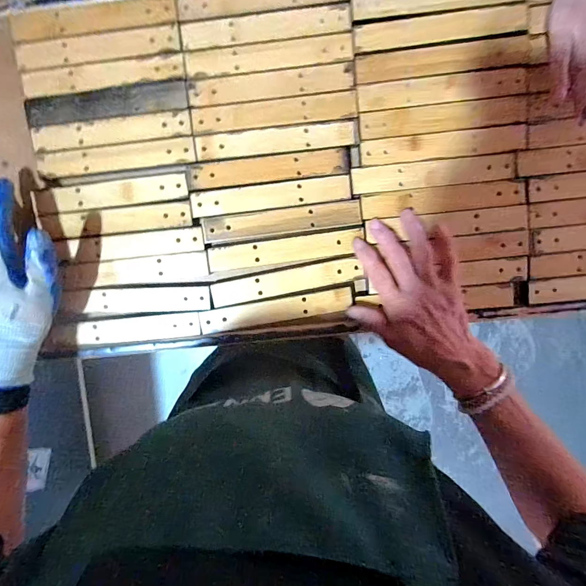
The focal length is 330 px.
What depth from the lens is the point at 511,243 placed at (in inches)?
15.18

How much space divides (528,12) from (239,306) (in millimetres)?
446

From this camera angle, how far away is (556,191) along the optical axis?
380 millimetres

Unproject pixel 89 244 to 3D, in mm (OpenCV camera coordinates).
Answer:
(-240, -58, 384)

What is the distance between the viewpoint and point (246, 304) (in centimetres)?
39.2

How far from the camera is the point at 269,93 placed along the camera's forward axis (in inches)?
14.27

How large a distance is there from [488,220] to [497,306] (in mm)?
100

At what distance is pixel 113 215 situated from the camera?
37.5 cm

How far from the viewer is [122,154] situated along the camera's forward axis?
0.369m

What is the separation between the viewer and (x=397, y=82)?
36.3 centimetres

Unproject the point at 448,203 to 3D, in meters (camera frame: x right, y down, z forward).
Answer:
(0.175, -0.101, 0.378)

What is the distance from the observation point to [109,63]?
1.171 feet

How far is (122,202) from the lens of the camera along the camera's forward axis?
1.225ft

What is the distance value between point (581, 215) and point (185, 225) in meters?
0.455

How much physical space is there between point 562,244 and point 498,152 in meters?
0.128

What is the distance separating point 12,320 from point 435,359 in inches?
17.31

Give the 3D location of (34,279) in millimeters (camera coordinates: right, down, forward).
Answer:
(-259, -14, 325)

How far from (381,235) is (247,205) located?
0.514 feet
